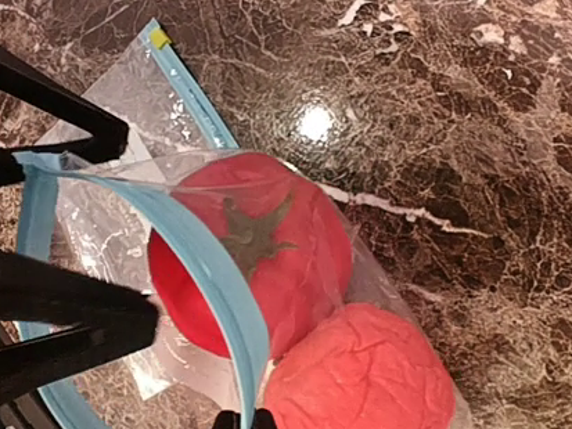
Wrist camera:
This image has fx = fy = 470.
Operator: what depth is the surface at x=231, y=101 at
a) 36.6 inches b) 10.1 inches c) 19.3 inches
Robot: b) 10.1 inches
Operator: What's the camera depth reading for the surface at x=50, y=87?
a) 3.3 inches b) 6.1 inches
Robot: b) 6.1 inches
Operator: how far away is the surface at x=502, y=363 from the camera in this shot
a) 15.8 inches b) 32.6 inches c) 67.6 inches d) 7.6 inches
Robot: d) 7.6 inches
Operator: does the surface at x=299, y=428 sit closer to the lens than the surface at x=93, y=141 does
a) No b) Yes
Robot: b) Yes
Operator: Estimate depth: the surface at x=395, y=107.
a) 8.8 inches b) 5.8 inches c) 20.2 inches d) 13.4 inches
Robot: a) 8.8 inches
